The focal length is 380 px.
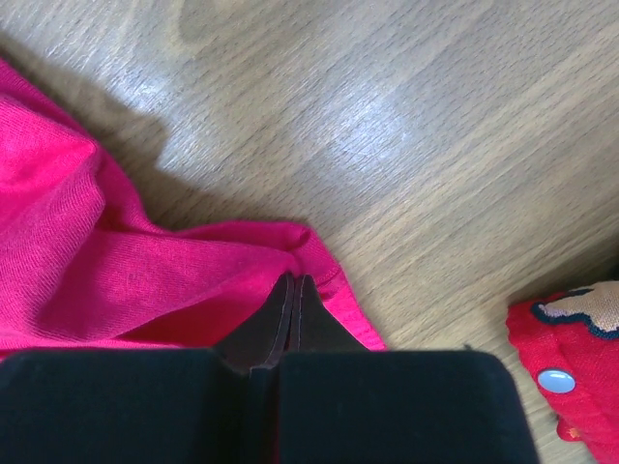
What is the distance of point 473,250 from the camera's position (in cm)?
17.0

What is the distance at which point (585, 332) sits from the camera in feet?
0.508

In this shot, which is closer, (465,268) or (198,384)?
(198,384)

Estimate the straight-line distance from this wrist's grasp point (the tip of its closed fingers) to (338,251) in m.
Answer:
0.024

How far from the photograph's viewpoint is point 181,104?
0.410 feet

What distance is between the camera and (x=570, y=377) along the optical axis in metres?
0.163

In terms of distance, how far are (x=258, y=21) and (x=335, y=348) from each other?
100mm

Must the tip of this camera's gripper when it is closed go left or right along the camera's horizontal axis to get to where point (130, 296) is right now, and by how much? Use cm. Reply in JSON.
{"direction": "left", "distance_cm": 5.4}

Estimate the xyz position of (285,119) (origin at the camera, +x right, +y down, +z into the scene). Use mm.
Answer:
(-9, -40, 132)

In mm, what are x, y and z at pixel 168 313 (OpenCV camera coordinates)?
(-52, 29, 137)

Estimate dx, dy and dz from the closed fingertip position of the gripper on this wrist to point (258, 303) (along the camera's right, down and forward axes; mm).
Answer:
(-15, 8, 1)

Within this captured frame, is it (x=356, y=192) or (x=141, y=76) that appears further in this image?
(x=356, y=192)

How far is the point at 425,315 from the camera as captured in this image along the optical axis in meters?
0.186

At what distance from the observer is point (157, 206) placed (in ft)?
0.462

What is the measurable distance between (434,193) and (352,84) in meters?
0.056

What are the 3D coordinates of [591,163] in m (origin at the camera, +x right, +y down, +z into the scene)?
(0.116, -0.029, 0.156)

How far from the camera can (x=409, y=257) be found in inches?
6.59

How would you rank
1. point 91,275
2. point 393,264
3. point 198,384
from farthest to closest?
point 393,264, point 91,275, point 198,384

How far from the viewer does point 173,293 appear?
0.431ft

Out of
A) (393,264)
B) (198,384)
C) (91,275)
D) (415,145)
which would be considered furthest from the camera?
(393,264)

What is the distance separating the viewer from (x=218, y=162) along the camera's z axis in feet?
0.447

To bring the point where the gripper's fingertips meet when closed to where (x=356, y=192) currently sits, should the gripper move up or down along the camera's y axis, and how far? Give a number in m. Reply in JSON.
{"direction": "up", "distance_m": 0.036}

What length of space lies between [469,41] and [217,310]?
0.132 metres

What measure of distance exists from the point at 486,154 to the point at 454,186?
1.7 cm

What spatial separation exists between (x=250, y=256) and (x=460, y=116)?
3.66 inches

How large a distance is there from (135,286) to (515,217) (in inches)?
6.08

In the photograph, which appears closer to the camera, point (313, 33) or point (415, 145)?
point (313, 33)
